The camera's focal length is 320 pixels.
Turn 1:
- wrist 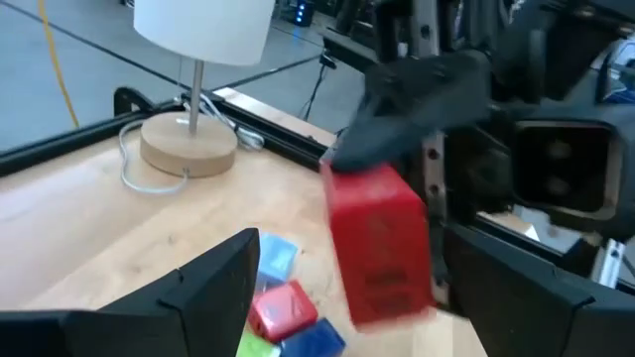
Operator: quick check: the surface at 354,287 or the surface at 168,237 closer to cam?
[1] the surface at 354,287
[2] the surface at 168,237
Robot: [1]
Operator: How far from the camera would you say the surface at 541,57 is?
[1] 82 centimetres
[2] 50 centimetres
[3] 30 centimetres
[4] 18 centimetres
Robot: [4]
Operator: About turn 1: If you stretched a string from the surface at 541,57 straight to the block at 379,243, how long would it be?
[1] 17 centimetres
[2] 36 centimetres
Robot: [1]
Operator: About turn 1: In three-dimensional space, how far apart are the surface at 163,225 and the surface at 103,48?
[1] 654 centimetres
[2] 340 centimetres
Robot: [2]
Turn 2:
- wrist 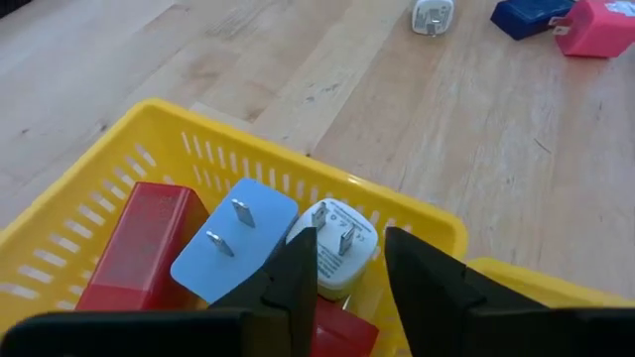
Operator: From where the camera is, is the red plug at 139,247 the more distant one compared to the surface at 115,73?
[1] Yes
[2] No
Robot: [2]
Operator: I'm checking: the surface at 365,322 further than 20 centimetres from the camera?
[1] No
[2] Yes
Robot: [1]
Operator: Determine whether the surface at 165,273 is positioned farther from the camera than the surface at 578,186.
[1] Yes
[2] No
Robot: [2]
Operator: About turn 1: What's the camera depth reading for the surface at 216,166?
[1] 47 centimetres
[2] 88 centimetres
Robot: [1]
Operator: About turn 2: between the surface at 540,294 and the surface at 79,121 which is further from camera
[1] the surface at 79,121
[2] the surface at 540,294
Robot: [1]
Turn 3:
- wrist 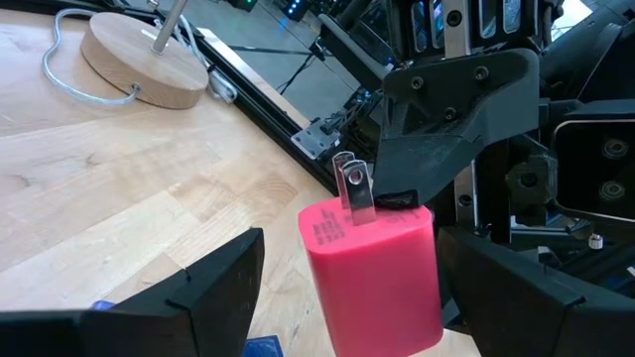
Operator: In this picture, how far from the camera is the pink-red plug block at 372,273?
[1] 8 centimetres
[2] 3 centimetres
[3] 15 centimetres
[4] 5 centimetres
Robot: [1]
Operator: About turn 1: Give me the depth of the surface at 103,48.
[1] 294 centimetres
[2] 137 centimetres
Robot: [1]
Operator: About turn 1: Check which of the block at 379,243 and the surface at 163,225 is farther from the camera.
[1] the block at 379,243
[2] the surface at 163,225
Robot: [2]
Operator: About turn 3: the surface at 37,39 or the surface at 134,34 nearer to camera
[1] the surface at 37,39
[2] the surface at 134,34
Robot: [1]
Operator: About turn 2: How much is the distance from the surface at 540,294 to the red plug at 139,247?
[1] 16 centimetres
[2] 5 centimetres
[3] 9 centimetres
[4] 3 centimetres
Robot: [1]
